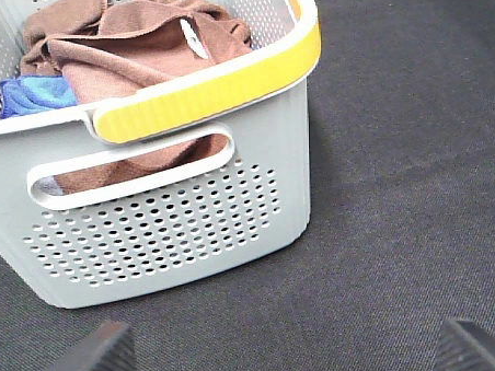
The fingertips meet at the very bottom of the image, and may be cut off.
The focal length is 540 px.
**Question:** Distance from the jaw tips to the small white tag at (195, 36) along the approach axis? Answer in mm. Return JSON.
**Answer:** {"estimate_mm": 440}

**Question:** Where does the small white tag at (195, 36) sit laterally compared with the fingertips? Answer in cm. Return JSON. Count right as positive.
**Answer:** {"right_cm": -7.7}

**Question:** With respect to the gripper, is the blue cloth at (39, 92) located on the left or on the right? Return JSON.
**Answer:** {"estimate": "left"}

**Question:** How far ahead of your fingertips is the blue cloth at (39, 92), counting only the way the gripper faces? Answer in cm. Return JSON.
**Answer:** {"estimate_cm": 39.4}

